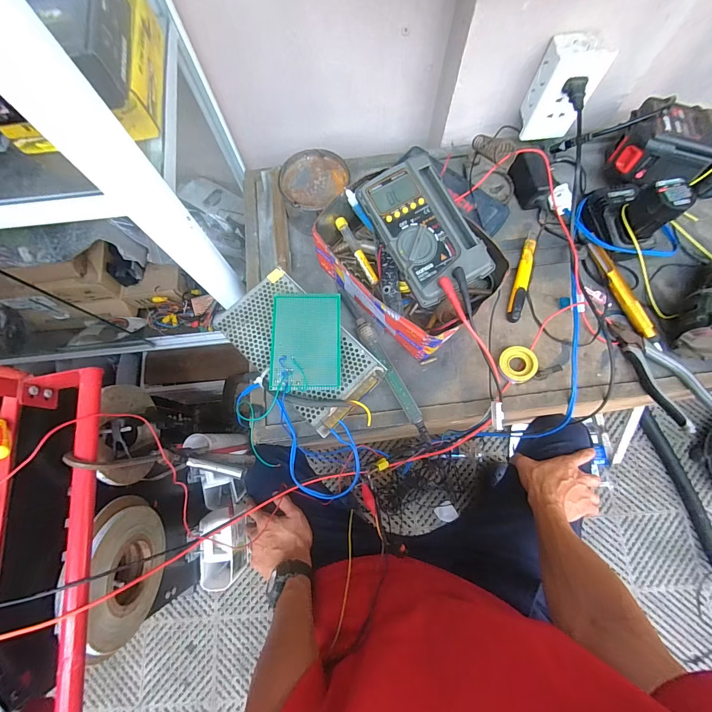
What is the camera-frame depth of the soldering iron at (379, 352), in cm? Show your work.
Opposite edges: (341, 289), (428, 443)
Physical span parallel to the image plane ~ 23.7 cm
Span in pixels = sqrt((428 - 341)**2 + (443 - 289)**2) = 177 px
Focal length ~ 350 px
Distance from the camera = focal length * physical span / span in pixels = 350 * 23.7 / 177 = 46.9 cm
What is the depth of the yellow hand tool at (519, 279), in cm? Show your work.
Opposite edges: (532, 237), (511, 323)
Physical span parallel to the image plane ~ 12.5 cm
Span in pixels = sqrt((532 - 511)**2 + (323 - 237)**2) = 89 px
Distance from the camera = focal length * physical span / span in pixels = 350 * 12.5 / 89 = 49.2 cm
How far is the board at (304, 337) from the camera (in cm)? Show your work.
Opposite edges: (304, 293), (304, 391)
Physical span parallel to the image plane ~ 11.6 cm
Span in pixels = 391 - 293 = 98 px
Distance from the camera = focal length * physical span / span in pixels = 350 * 11.6 / 98 = 41.4 cm
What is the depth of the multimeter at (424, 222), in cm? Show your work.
Opposite edges: (394, 165), (469, 286)
Physical span parallel to the image plane ~ 17.0 cm
Span in pixels = sqrt((469 - 394)**2 + (286 - 165)**2) = 142 px
Distance from the camera = focal length * physical span / span in pixels = 350 * 17.0 / 142 = 41.9 cm
